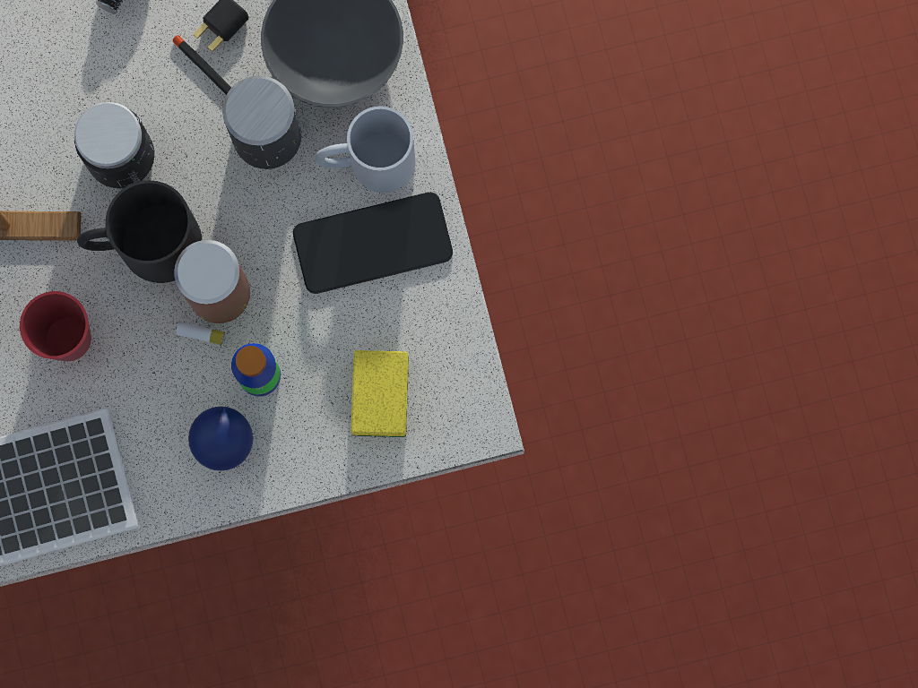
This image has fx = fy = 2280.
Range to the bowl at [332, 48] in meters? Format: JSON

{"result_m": 2.46}

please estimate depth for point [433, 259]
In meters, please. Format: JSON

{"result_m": 2.42}

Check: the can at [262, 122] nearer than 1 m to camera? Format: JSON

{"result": false}

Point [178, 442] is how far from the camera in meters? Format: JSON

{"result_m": 2.40}

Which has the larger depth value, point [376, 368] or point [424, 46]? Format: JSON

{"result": "point [424, 46]"}

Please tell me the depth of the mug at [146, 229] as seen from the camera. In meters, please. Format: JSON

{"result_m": 2.43}

